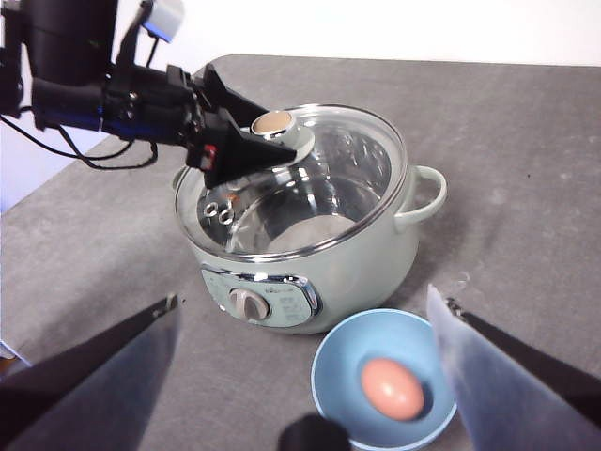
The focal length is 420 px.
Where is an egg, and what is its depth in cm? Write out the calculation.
Pixel: (392, 389)
Edges: (373, 405), (411, 372)
Size in the image = √((411 - 373)² + (405 - 372)²) = 50 px
Actual size ≈ 4.3 cm
Distance = focal length · actual size / size in the image = 420 · 4.3 / 50 = 36.1 cm
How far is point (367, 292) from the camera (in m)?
0.40
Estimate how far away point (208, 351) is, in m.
0.46
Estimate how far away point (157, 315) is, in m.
0.11
